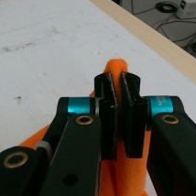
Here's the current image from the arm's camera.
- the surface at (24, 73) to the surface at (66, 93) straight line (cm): 8.0
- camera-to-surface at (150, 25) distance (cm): 172.6
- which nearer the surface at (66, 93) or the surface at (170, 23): surface at (66, 93)
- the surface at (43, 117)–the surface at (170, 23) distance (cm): 178.9
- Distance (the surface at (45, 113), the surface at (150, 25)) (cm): 168.1
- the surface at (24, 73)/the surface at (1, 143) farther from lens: surface at (24, 73)
